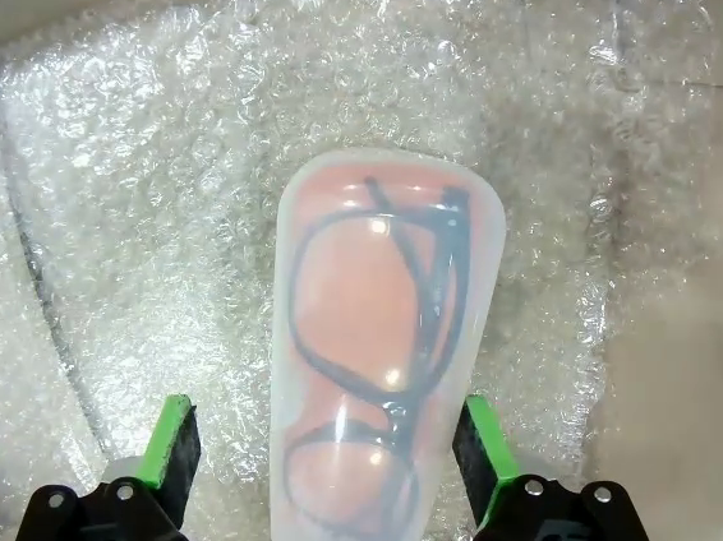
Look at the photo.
How far does the camera sit from point 423,132?
A: 13.3 cm
B: 9.5 cm
Answer: A
I need the depth offset of point 589,271 relative to point 529,58, please.
A: 1.1 cm
B: 2.4 cm
Answer: B
Find the depth of point 60,241.
A: 28.6 cm
B: 58.9 cm
C: 13.9 cm
D: 121.4 cm
Answer: C
Tell me the distance from the viewpoint to point 710,433.
A: 10.6 cm
B: 6.9 cm
Answer: A
Give me the depth of point 40,368.
A: 15.6 cm
B: 60.4 cm
C: 30.7 cm
D: 7.9 cm
Answer: A
Compute the norm of the vector from point 423,132 to point 589,271.
A: 1.8 cm
B: 3.8 cm
C: 7.7 cm
D: 15.8 cm
Answer: C
